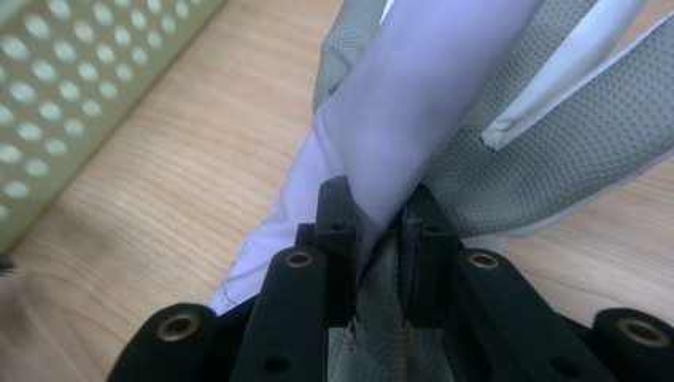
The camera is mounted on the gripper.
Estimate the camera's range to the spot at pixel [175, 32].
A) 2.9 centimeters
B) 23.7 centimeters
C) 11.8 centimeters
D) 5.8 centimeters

B

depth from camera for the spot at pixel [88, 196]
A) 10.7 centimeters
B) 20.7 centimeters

B

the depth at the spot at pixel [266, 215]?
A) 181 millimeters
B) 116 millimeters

A

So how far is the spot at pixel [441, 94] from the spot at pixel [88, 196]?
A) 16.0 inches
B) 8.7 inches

B

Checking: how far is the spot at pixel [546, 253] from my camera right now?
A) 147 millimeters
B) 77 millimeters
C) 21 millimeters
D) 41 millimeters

A

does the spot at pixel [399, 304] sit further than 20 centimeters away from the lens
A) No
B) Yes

A

